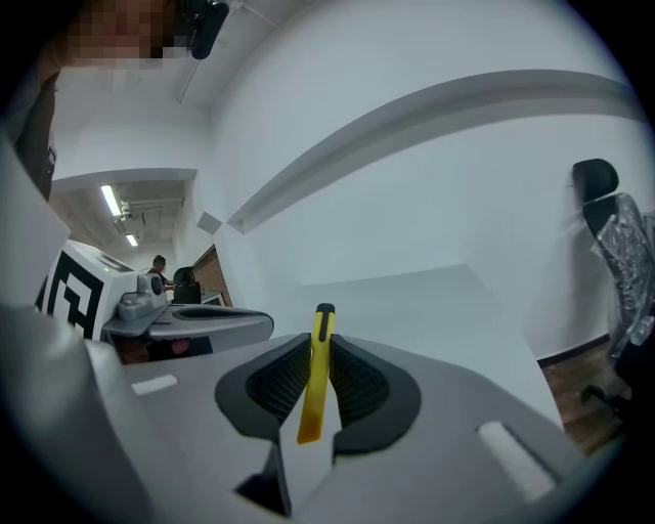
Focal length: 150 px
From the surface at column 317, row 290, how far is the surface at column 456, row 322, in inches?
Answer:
28.4 in
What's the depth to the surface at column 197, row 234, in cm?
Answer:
214.6 cm
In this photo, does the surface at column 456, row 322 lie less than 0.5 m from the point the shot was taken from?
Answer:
yes
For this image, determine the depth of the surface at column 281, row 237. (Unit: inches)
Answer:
44.9 in
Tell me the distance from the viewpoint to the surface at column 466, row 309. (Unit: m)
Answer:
0.295 m
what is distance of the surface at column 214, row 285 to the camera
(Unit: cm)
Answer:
243.4 cm
